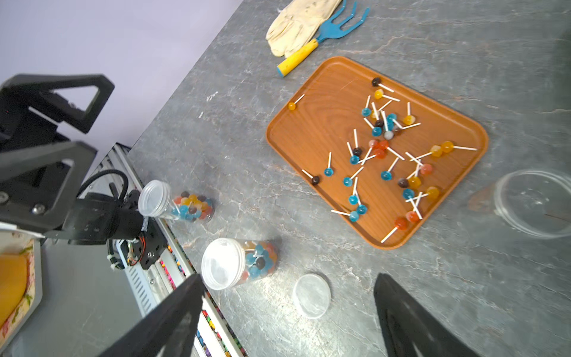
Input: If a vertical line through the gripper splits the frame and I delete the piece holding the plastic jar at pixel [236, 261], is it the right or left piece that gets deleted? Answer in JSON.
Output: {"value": "left"}
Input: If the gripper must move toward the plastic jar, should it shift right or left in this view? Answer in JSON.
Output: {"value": "left"}
